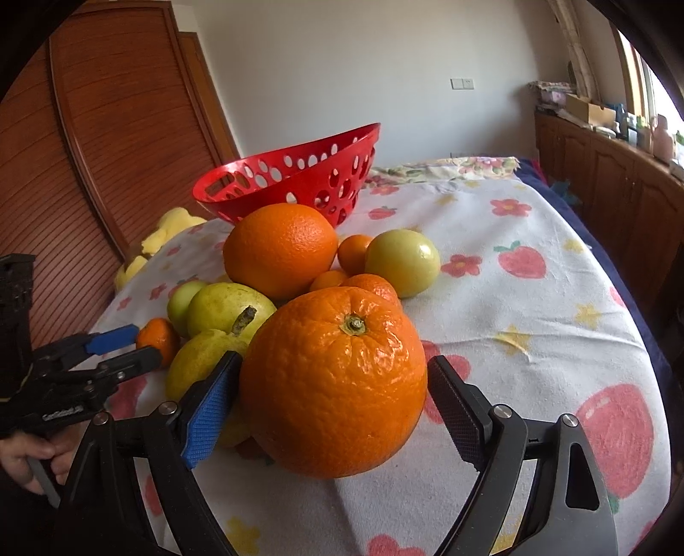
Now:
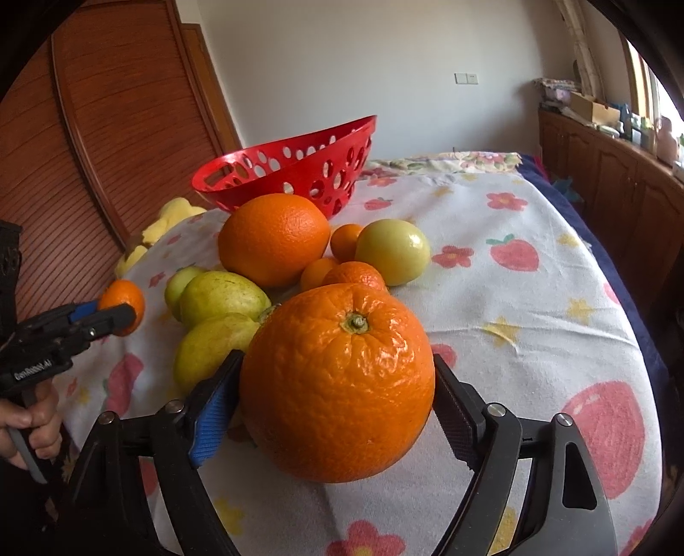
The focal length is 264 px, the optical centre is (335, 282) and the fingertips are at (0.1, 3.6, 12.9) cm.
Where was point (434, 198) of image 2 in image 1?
[438, 206]
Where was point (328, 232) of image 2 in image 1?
[336, 241]
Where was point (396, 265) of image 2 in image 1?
[407, 276]
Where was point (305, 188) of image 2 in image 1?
[309, 198]
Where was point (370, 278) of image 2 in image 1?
[383, 291]
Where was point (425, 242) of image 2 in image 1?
[435, 252]
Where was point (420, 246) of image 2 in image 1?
[431, 257]
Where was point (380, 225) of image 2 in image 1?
[389, 236]
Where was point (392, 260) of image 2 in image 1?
[403, 271]
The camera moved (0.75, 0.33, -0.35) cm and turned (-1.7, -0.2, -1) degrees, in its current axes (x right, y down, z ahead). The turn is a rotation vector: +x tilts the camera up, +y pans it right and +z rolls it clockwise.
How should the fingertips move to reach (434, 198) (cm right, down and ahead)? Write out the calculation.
In image 1: (438, 206)
Lens distortion: small
Without the rotation = (438, 206) rotated by (1.7, 0.2, 1) degrees = (441, 199)
Shift in x = 441 - 434 = 7 px, too small to triangulate
Estimated depth ≈ 28.8 cm
Right of the camera ≈ 11.8 cm
Down from the camera ≈ -10.1 cm
From the fingertips = (right, down, depth) - fingertips = (11.8, -10.1, 28.8) - (0.1, 3.6, 12.9) = (11.7, -13.7, 15.9) cm
Would closing now pinch that exact spot? no
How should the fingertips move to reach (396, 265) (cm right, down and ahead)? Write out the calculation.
In image 1: (407, 276)
Lens distortion: too large to triangulate
Estimated depth ≈ 17.3 cm
Right of the camera = (x - centre x) · depth / focal length = (396 - 335) · 17.3 / 264 = 4.0 cm
Down from the camera = (y - centre y) · depth / focal length = (265 - 282) · 17.3 / 264 = -1.1 cm
From the fingertips = (right, down, depth) - fingertips = (4.0, -1.1, 17.3) - (0.1, 3.6, 12.9) = (3.9, -4.7, 4.4) cm
Would closing now pinch that exact spot? no
